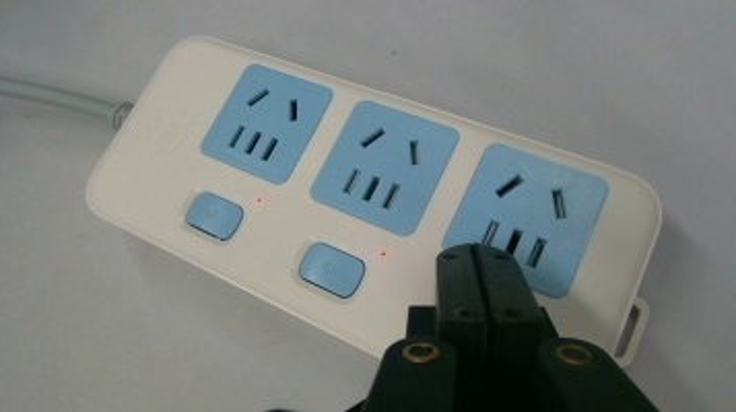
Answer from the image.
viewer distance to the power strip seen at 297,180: 0.130 meters
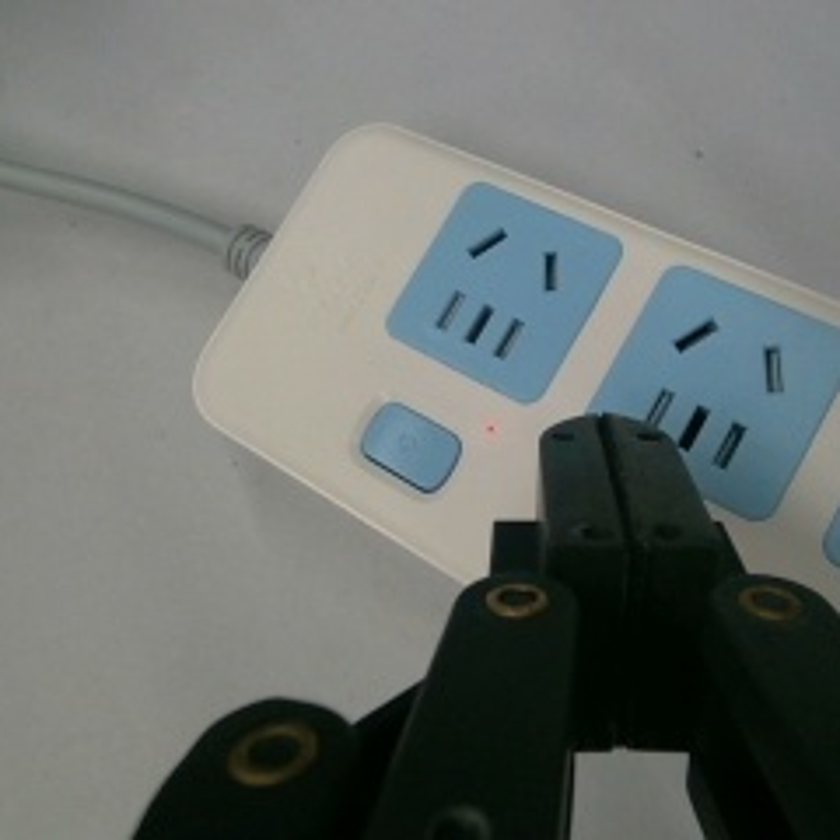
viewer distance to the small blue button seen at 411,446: 0.134 meters
